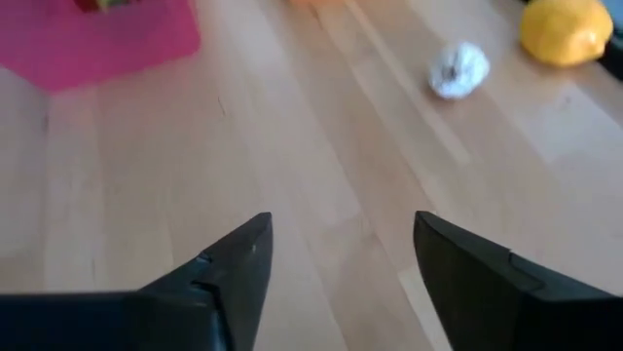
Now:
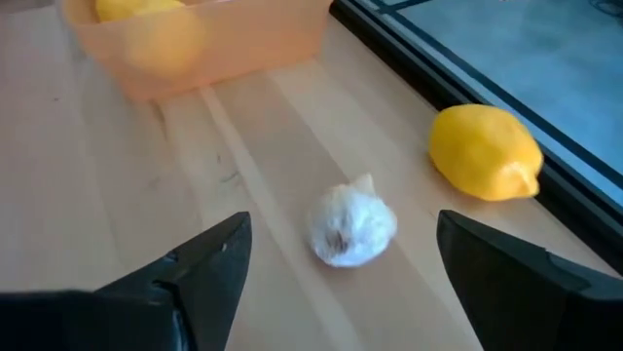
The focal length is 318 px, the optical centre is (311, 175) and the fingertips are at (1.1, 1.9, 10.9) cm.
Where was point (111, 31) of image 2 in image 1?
out of view
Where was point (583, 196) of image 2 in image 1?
out of view
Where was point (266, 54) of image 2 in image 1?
out of view
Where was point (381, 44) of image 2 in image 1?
out of view
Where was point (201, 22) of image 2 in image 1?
out of view
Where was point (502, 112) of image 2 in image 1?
out of view
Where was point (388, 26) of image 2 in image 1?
out of view
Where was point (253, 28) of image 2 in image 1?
out of view
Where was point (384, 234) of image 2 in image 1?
[481, 69]
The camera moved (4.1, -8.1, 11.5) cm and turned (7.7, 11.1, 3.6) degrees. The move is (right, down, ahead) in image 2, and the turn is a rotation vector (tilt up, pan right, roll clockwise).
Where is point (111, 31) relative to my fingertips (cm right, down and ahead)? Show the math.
Match in image 1: out of view, so can't triangulate
Depth ≈ 18.8 cm
Right of the camera ≈ -12.0 cm
Down from the camera ≈ -8.6 cm
Offset = (right, down, depth) - fingertips = (-12.0, -8.6, 18.8) - (1.1, 1.9, 10.9) = (-13.1, -10.5, 7.9) cm
If I closed now, would that point be between the fingertips? no
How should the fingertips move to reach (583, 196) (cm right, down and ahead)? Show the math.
Match in image 1: out of view, so can't triangulate
Depth ≈ 18.5 cm
Right of the camera ≈ 16.0 cm
Down from the camera ≈ 1.2 cm
Offset = (right, down, depth) - fingertips = (16.0, 1.2, 18.5) - (1.1, 1.9, 10.9) = (14.9, -0.7, 7.6) cm
If I closed now, would that point be between the fingertips? no
